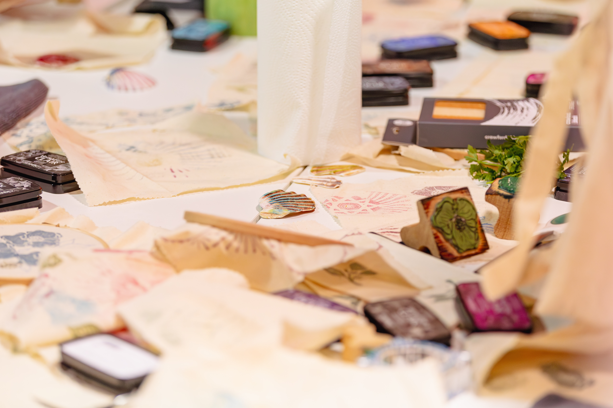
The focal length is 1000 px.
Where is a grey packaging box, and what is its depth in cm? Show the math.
Position in the image: (490, 125)
Opposite edges: (417, 126), (578, 121)
Size in the image = sqrt((578 - 417)^2 + (126 - 121)^2) = 161 px
Real size ≈ 18.6 cm
Distance = focal length * real size / size in the image = 1000 * 18.6 / 161 = 115.5 cm
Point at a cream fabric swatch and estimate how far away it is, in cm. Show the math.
Position in the image: (161, 158)
Opposite edges: (67, 156), (293, 167)
Size in the image = sqrt((293 - 67)^2 + (167 - 156)^2) = 226 px
Real size ≈ 25.8 cm
Distance = focal length * real size / size in the image = 1000 * 25.8 / 226 = 114.2 cm
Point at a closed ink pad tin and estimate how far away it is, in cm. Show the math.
Position in the image: (407, 320)
Opposite edges: (364, 307), (450, 333)
Size in the image = sqrt((450 - 364)^2 + (333 - 307)^2) = 90 px
Real size ≈ 7.1 cm
Distance = focal length * real size / size in the image = 1000 * 7.1 / 90 = 78.9 cm
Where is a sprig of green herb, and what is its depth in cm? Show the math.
Position in the image: (503, 159)
Opposite edges: (469, 162), (569, 153)
Size in the image = sqrt((569 - 469)^2 + (162 - 153)^2) = 100 px
Real size ≈ 10.8 cm
Distance = focal length * real size / size in the image = 1000 * 10.8 / 100 = 108.0 cm
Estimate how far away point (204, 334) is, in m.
0.76
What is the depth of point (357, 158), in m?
1.17
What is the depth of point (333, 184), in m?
1.10
